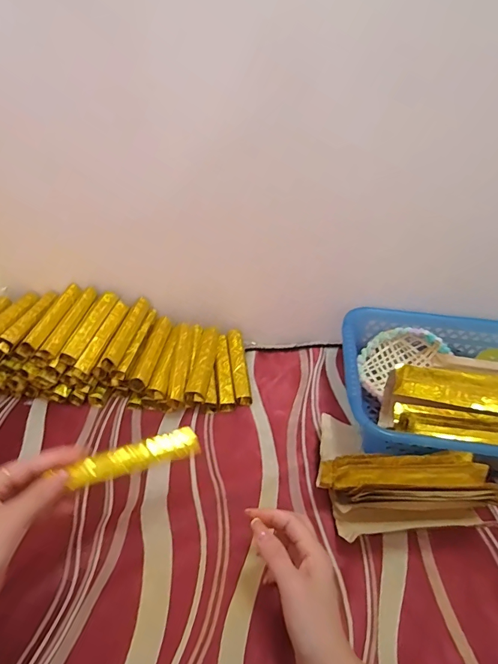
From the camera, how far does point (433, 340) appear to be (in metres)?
0.562

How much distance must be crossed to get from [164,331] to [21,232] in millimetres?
263

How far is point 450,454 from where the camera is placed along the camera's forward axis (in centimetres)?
39.7

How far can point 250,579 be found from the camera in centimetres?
38.3

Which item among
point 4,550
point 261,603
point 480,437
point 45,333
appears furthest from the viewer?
point 45,333

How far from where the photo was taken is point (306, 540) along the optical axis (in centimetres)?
34.2

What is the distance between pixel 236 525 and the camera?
419 mm

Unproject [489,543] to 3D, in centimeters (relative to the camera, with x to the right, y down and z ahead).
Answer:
(24.9, 21.9, 41.0)

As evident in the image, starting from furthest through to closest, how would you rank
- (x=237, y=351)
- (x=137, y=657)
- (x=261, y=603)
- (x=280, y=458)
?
1. (x=237, y=351)
2. (x=280, y=458)
3. (x=261, y=603)
4. (x=137, y=657)

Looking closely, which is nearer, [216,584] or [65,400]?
[216,584]

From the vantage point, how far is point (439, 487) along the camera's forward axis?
400 millimetres

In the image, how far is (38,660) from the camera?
0.333 meters

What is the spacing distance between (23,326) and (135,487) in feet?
0.892

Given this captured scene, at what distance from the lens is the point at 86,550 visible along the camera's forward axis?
0.399 metres

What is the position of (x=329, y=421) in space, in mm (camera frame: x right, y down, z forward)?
(99, 110, 488)

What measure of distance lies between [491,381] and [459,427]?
2.75 inches

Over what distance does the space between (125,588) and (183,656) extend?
0.080 meters

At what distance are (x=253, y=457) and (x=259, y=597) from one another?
0.149 meters

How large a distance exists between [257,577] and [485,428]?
28.2 centimetres

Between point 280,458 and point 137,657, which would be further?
point 280,458

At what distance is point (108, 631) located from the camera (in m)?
0.350

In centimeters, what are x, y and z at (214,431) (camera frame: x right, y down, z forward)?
(-4.5, 13.2, 52.2)

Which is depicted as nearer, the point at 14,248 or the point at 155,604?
the point at 155,604
